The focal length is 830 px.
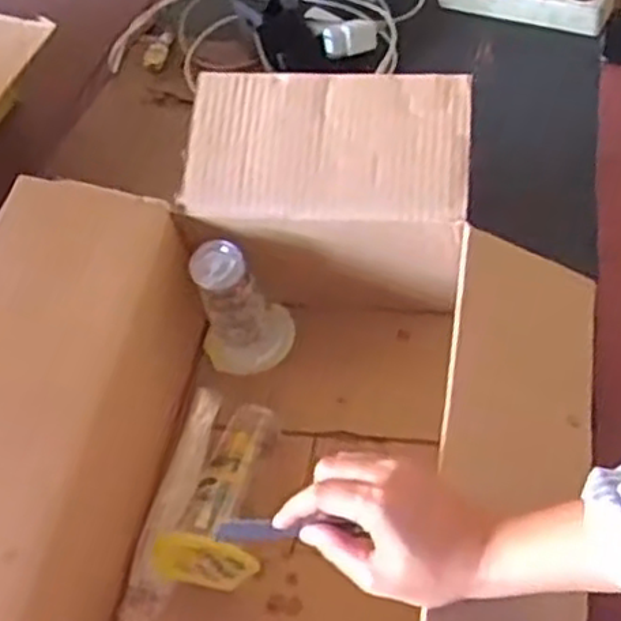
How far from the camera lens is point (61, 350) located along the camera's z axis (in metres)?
0.610

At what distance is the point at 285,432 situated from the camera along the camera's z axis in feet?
2.270

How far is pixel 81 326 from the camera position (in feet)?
2.040

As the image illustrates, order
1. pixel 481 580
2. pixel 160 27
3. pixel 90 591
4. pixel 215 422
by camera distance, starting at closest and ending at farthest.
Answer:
1. pixel 481 580
2. pixel 90 591
3. pixel 215 422
4. pixel 160 27

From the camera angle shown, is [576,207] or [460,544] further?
[576,207]

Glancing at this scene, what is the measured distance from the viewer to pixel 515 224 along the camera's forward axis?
0.785 m

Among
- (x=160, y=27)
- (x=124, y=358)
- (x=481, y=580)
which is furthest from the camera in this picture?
(x=160, y=27)

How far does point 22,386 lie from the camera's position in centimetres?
59.3

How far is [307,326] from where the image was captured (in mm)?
743

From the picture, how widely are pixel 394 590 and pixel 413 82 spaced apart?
371mm

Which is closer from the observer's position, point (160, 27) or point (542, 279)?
point (542, 279)

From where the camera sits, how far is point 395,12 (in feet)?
3.100

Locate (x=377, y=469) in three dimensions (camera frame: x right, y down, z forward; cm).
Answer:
(3.9, 8.7, 48.2)

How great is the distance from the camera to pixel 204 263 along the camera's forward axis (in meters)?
0.657

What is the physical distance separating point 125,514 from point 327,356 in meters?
0.211

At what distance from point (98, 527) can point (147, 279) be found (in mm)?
176

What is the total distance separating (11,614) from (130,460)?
0.369ft

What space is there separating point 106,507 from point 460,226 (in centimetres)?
31.1

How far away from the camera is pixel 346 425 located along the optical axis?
0.691m

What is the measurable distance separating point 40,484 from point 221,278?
18.2 centimetres

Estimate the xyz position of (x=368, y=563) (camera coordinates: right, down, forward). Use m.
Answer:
(0.033, 0.136, 0.480)

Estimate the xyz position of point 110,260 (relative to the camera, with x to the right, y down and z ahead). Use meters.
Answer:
(-0.147, -0.039, 0.643)

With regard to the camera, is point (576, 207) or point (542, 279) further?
point (576, 207)
